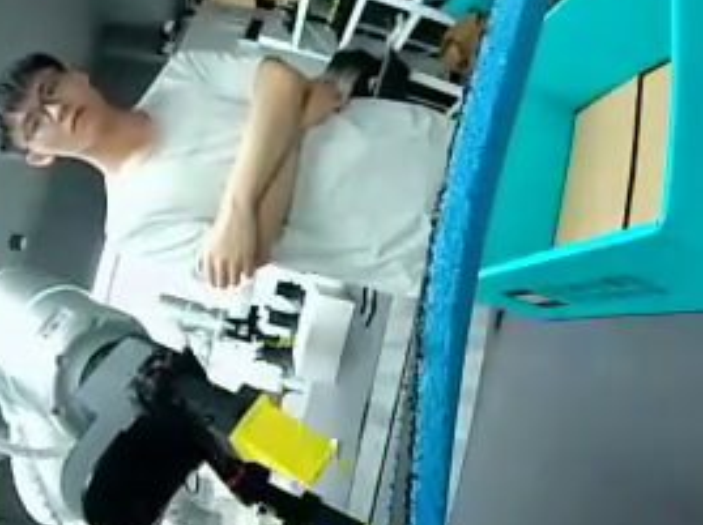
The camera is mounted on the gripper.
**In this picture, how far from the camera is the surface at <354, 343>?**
about 174.1 cm

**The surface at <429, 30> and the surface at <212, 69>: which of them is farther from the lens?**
the surface at <429, 30>

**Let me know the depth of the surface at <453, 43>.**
about 361.8 cm

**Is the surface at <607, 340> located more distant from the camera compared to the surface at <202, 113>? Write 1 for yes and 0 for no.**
0

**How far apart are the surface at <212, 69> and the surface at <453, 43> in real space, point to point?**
about 299.9 cm

